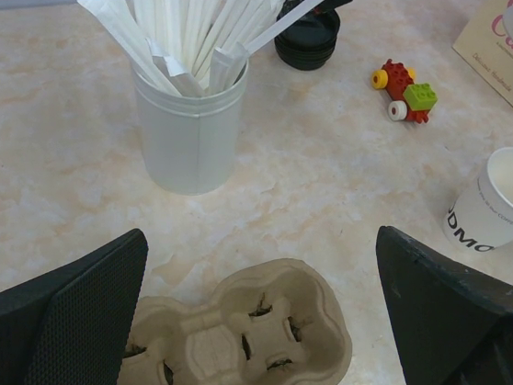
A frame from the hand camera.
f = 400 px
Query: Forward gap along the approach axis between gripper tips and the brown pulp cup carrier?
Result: The brown pulp cup carrier is 2.9 centimetres ahead.
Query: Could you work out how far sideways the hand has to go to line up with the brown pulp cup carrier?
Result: Should be 0.7 centimetres to the left.
